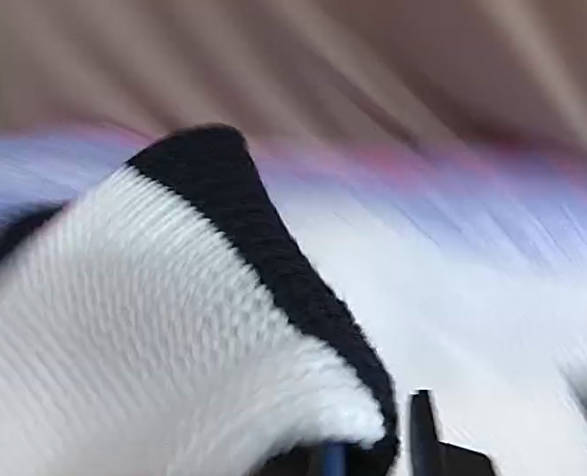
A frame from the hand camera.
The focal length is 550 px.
quick q: the spot at pixel (558,431) farther from cam than the spot at pixel (96,71)? (yes/no)
Answer:
No
Given the spot at pixel (406,260) and the spot at pixel (50,87), return the one farther from the camera.
Answer:
The spot at pixel (50,87) is the farther one.
Could you estimate how far the spot at pixel (353,79) is from the camera?
Answer:
15.5 in.
Checking: how far is the spot at pixel (430,93) from my camera right now?
Answer:
The depth is 15.4 in.
